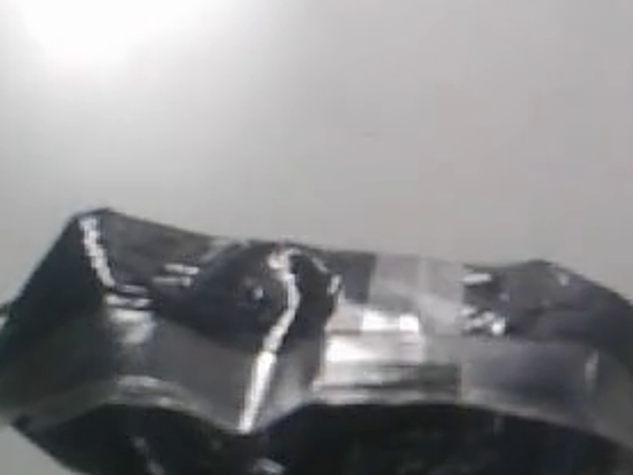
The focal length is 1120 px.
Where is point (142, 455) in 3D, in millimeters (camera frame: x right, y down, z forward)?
(-14, 17, 90)

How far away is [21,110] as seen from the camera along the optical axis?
0.883 metres

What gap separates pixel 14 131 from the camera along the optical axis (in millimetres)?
864

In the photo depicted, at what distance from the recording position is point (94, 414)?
89 mm

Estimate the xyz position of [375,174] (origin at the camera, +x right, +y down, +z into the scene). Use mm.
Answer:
(44, -47, 831)

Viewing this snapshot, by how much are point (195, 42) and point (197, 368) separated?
890 mm

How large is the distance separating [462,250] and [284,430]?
2.275ft

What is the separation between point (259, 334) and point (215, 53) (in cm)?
87.0

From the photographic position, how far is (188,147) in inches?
33.55

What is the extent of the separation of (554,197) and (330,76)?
0.722ft

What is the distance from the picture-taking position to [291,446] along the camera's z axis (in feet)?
0.287

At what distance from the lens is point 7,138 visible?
85.9cm

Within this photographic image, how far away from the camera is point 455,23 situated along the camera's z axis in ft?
3.210

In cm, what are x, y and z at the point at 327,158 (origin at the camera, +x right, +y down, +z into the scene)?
(0.9, -5.9, 84.4)

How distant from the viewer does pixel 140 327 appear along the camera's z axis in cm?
9.2

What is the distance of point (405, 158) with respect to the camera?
2.770 ft
